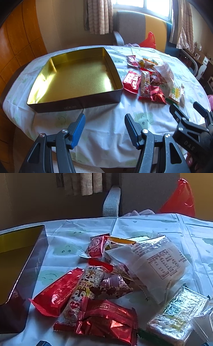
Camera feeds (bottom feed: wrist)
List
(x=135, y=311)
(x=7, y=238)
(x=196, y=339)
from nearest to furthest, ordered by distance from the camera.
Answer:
(x=196, y=339), (x=135, y=311), (x=7, y=238)

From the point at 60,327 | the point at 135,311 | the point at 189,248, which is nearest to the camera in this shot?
the point at 60,327

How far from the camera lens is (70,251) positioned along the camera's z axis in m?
0.383

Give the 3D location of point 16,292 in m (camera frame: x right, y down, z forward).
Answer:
(-0.119, 0.038, 0.205)

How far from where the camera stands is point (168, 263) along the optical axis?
0.220m

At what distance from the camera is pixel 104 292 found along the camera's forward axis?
0.220 metres

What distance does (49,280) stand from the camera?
11.85 inches

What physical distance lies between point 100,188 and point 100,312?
3.640 feet

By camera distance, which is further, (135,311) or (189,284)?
(189,284)

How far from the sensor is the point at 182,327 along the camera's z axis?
172 mm

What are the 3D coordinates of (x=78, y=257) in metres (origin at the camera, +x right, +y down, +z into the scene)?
(-0.058, -0.005, 0.357)

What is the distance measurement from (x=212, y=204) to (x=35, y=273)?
1.167m

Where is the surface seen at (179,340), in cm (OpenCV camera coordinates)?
(7.6, 8.4, 15.9)

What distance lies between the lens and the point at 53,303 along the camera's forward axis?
0.229 m

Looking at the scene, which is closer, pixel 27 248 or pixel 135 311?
pixel 135 311

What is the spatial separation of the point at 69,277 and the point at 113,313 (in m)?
0.116

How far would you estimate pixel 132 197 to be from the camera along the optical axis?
1073 mm

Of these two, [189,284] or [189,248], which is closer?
[189,284]

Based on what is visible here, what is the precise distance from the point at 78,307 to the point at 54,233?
32.6 cm

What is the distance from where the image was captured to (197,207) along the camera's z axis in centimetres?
103.2

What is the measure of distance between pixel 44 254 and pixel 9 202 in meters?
1.488

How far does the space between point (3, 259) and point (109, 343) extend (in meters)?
0.350

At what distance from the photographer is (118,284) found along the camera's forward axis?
0.734 ft
